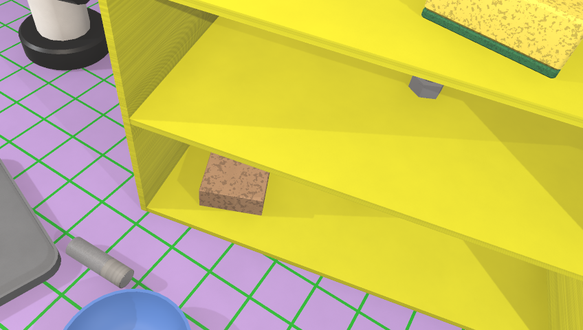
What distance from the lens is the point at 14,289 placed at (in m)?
0.439

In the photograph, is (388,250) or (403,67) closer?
(403,67)

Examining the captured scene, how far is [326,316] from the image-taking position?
1.554 feet

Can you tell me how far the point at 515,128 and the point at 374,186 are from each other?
18.5 centimetres

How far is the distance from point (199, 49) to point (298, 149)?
0.171 meters

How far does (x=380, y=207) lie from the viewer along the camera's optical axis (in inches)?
15.42

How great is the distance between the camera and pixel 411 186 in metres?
0.408

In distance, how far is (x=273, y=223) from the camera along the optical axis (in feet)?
1.740

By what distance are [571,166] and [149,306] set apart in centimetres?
42.8

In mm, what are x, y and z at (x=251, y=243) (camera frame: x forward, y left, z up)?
(510, 43, -87)

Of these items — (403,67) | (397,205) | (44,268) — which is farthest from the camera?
(44,268)

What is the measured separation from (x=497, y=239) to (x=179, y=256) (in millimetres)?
314

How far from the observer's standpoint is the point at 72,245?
0.467m

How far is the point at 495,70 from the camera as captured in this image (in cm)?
29.5

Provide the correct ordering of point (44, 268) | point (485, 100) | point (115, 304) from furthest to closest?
point (485, 100)
point (44, 268)
point (115, 304)

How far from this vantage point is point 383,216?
55.7 centimetres

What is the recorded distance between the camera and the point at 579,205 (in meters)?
0.419

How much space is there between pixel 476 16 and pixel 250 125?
0.213 meters

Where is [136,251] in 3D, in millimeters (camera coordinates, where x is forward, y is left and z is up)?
(494, 165, -93)

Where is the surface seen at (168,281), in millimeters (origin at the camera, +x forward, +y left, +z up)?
(477, 126, -120)

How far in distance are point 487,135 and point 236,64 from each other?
0.266m

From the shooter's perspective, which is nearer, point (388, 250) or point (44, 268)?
point (44, 268)
